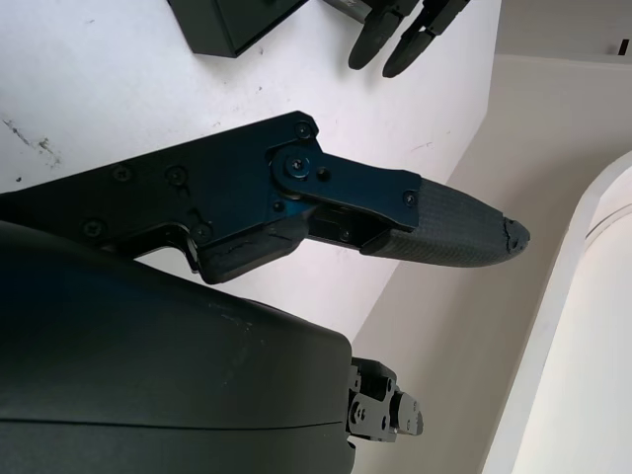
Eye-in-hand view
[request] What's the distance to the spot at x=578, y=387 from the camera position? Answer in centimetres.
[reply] 62.9cm.
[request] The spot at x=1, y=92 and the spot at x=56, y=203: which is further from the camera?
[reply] The spot at x=1, y=92.
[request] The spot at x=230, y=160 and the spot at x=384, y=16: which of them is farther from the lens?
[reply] The spot at x=384, y=16.
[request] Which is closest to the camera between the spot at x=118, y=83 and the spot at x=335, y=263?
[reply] The spot at x=118, y=83.
